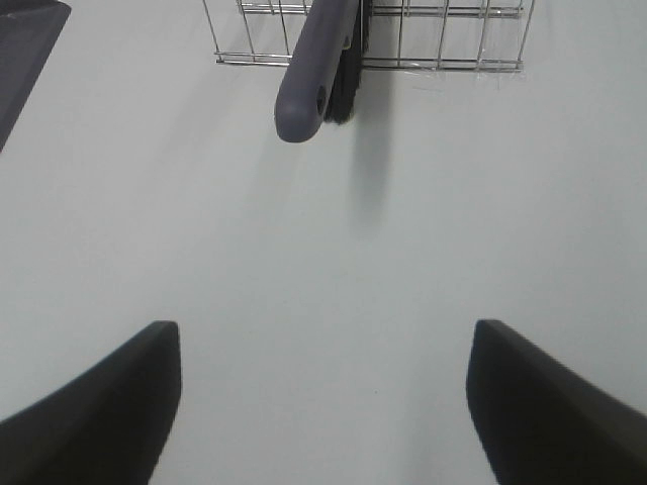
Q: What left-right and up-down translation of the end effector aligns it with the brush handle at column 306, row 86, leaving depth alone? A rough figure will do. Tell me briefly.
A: The offset is 6 mm to the left and 42 mm up.
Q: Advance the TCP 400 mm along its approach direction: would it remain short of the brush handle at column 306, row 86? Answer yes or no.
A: no
